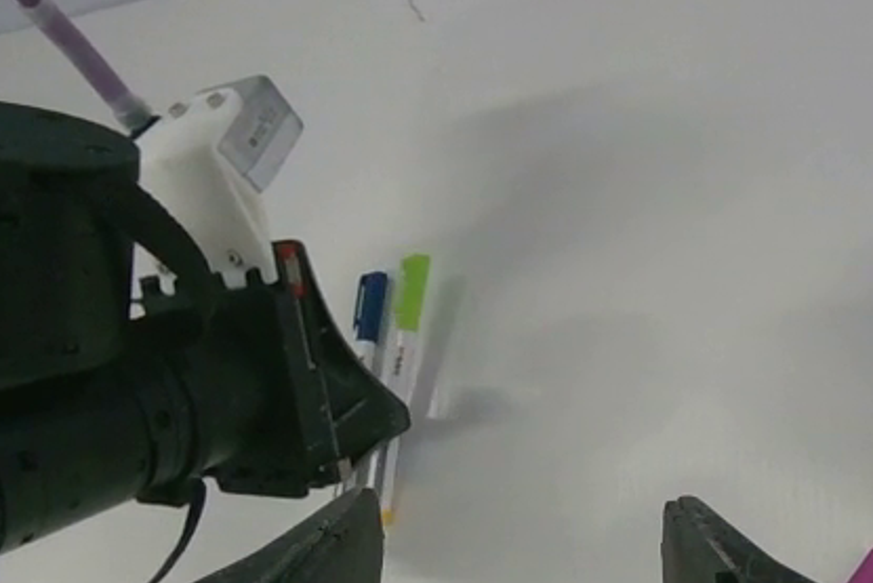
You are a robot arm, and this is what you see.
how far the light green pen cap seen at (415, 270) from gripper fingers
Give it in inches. Something like 12.8in.
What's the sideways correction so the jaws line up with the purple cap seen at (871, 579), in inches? Roughly 5.1in to the right for the purple cap seen at (871, 579).
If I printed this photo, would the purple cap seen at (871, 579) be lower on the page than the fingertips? Yes.
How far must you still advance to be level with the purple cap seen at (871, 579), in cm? Roughly 7.5cm.
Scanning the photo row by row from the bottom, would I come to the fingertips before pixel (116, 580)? No.
